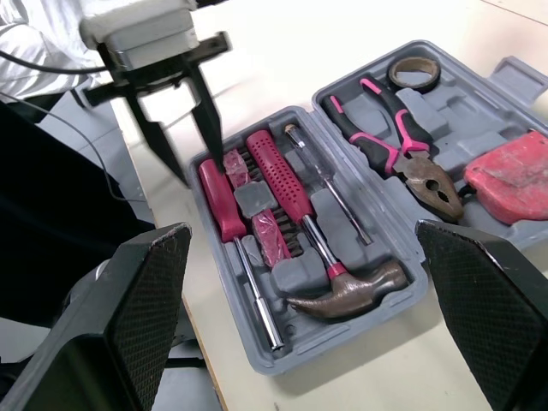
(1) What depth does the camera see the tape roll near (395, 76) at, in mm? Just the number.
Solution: 298
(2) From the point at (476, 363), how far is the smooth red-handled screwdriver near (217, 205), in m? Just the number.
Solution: 0.22
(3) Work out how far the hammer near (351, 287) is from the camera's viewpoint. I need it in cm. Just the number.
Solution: 21
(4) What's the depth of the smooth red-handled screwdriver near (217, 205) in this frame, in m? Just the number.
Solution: 0.27
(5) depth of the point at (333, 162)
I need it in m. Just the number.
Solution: 0.26
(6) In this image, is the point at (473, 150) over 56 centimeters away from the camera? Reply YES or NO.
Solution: NO
